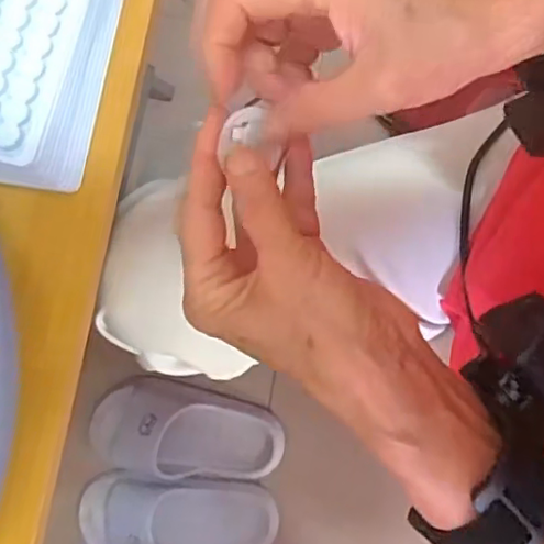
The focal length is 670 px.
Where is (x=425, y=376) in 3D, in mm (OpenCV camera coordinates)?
(58, 37, 259)

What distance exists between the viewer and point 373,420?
24.8 cm

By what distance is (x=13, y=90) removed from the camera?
31.9 cm

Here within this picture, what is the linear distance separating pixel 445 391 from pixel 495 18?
148mm

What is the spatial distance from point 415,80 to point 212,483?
2.291ft

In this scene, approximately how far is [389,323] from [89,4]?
0.22m

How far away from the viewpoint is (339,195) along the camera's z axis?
0.38 metres

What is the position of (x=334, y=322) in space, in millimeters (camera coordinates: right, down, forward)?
(23, 16, 244)

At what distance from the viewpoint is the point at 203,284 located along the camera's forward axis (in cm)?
26.6

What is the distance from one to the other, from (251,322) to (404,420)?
0.07 m

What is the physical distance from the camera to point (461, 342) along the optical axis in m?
0.40

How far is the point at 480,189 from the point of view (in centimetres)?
40.2

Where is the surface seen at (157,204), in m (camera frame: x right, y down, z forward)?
(-0.068, -0.043, 0.410)

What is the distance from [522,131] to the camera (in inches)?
12.51

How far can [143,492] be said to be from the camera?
2.754 feet

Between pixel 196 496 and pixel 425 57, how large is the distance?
2.312 feet

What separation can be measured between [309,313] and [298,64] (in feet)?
0.39

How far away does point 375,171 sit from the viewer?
38.0 cm
